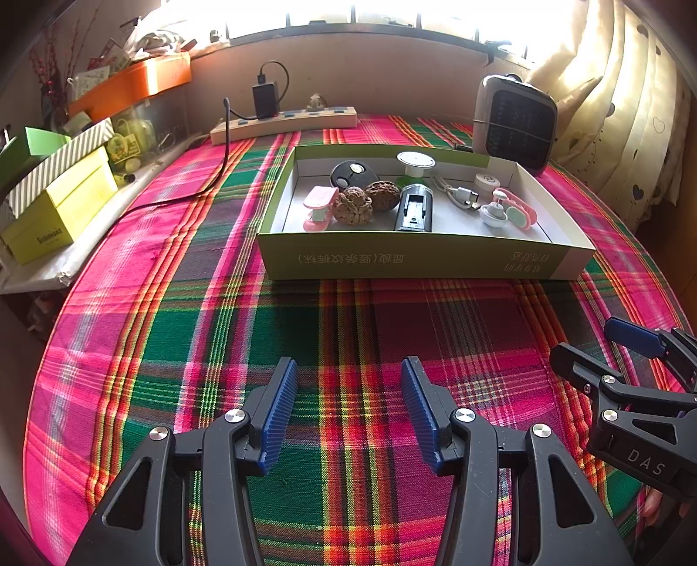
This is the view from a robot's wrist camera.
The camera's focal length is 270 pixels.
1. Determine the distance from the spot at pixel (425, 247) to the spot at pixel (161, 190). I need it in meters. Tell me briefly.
Around 0.326 metres, point to point.
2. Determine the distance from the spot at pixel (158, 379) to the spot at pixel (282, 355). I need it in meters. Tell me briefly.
Around 0.077 metres, point to point.
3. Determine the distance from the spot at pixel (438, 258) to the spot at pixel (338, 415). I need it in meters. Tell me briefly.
Around 0.100 metres, point to point.
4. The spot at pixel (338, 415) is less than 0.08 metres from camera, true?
no
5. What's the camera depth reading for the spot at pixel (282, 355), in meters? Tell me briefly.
About 0.132 metres from the camera.
